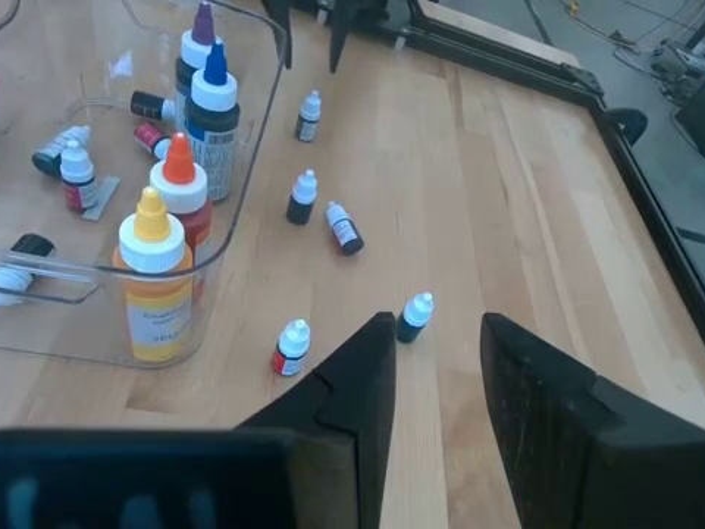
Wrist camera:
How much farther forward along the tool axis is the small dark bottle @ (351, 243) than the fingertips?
10 in
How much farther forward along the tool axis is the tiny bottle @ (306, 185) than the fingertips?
10 in
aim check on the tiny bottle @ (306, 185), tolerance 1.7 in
no
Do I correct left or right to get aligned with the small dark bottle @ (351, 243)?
left
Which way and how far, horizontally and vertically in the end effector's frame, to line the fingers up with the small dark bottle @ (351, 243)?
left 2 in; down 2 in
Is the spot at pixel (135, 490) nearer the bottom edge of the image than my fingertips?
yes
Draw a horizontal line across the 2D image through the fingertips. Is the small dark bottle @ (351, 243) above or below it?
above
